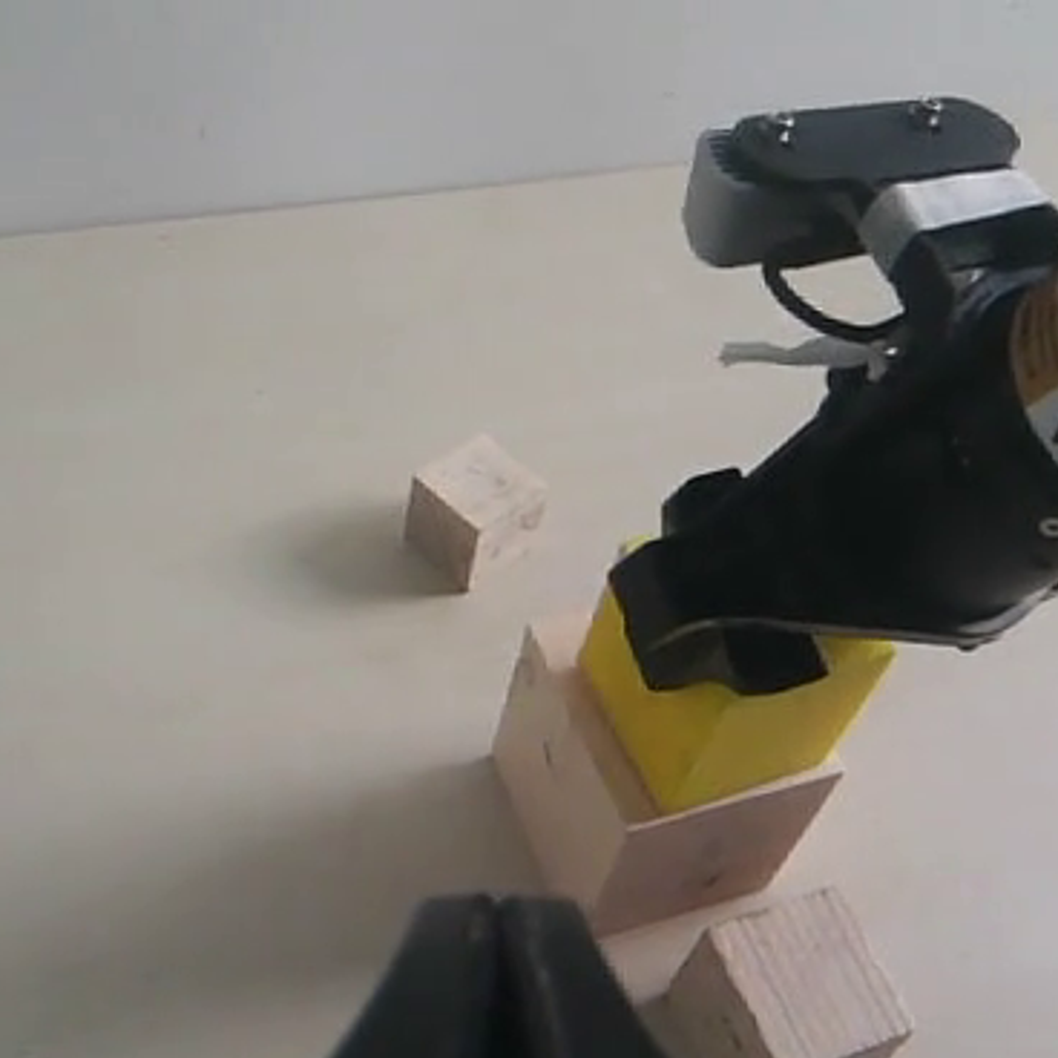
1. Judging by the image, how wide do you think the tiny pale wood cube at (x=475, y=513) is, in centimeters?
Around 5.3 centimeters
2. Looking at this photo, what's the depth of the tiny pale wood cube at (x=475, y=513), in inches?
Around 21.5 inches
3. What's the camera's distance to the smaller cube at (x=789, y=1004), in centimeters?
Around 41.7 centimeters
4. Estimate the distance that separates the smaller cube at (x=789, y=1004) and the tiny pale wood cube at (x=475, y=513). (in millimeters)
Around 223 millimeters
